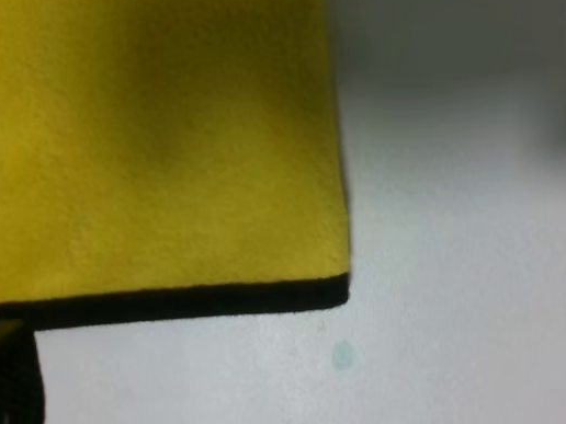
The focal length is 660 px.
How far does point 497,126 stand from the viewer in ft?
0.572

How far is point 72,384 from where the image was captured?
0.661 ft

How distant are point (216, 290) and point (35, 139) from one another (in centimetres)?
6.3

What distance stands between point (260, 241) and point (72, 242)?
5.2 cm

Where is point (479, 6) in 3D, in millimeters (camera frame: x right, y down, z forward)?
(49, -52, 167)

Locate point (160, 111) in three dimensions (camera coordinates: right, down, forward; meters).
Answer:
(-0.032, -0.026, 0.174)

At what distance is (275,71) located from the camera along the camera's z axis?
171 millimetres

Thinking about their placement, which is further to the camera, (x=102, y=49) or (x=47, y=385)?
(x=47, y=385)

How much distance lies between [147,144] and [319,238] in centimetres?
5.3

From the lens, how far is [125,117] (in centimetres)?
17.5

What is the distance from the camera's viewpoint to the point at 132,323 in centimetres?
19.5

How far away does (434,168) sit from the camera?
7.03 inches

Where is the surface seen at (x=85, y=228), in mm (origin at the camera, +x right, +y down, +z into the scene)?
(-54, 4, 183)

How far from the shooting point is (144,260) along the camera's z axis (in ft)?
0.608

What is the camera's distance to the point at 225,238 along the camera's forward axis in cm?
18.2

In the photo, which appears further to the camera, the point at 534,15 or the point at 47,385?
the point at 47,385

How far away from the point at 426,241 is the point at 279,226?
0.041 metres

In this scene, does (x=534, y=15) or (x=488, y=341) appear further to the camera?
(x=488, y=341)

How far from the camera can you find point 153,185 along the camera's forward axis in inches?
7.04

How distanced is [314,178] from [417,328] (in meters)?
0.054

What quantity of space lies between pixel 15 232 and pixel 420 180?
11.1 centimetres
